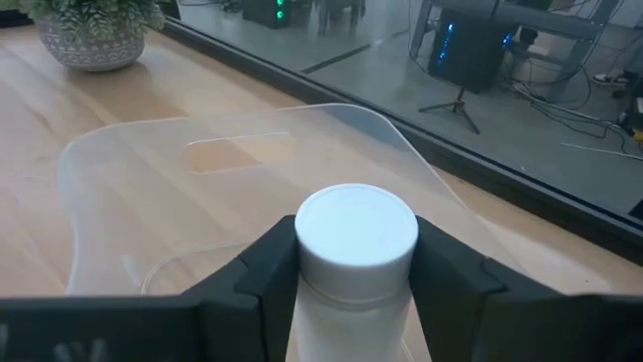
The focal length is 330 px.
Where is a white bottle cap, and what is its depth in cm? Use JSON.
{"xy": [356, 222], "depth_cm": 9.4}
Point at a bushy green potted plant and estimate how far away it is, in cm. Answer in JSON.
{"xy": [90, 29], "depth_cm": 29.5}
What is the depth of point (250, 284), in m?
0.06
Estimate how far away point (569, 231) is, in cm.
22.6
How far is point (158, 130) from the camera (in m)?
0.28
